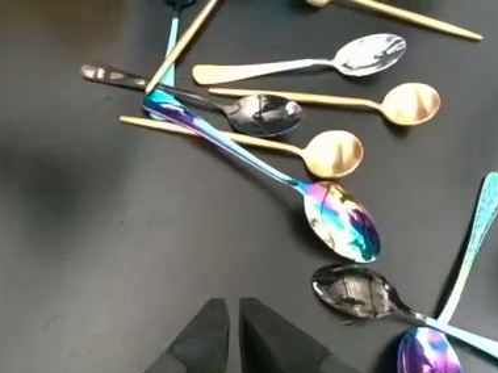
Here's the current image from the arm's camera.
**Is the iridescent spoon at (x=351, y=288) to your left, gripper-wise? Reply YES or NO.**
NO

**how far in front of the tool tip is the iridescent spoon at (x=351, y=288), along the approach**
roughly 15.7 cm

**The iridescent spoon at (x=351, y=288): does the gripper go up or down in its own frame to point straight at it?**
down

